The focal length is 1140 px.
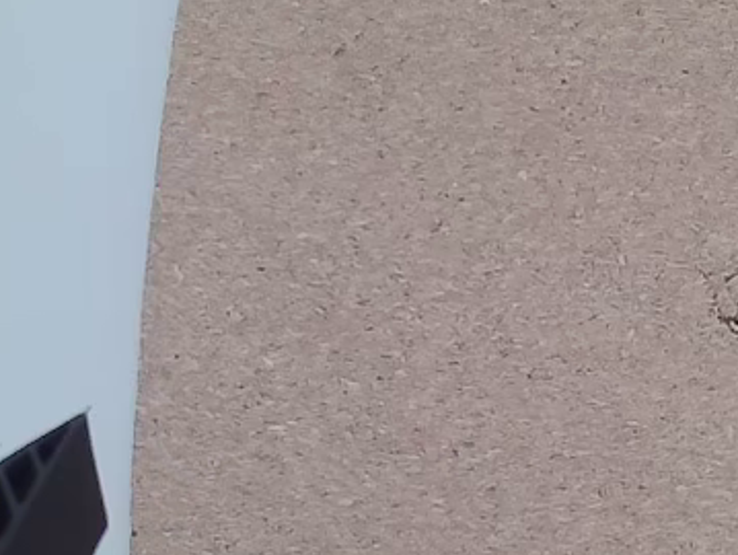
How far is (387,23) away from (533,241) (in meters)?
0.056

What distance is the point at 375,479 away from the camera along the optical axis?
8.63 inches

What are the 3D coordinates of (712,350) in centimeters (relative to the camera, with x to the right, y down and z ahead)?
(6.9, 1.4, 22.1)

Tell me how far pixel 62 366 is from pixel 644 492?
4.77 inches

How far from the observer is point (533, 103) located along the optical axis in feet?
0.754

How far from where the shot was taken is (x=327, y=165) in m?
0.229

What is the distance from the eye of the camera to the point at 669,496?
217 millimetres

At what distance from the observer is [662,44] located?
231mm

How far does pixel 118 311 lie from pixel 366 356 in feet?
0.172

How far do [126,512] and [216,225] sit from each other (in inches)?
2.40

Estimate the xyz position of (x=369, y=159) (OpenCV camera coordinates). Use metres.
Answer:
(0.000, -0.024, 0.229)

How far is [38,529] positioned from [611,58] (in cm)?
16.4

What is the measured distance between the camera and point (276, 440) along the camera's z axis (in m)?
0.221

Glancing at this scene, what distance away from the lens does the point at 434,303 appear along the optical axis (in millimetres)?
224

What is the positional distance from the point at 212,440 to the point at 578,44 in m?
0.111

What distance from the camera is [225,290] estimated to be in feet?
0.742

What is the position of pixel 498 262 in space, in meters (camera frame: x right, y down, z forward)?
(0.026, -0.003, 0.225)

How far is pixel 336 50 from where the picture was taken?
0.233 meters
